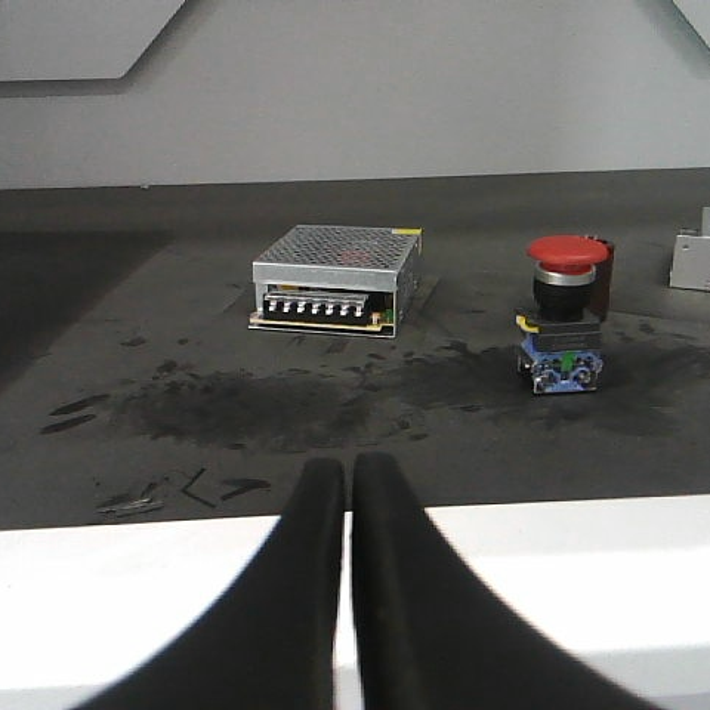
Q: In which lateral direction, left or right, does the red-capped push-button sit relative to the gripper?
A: right
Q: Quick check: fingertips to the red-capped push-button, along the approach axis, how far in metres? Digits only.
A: 0.245
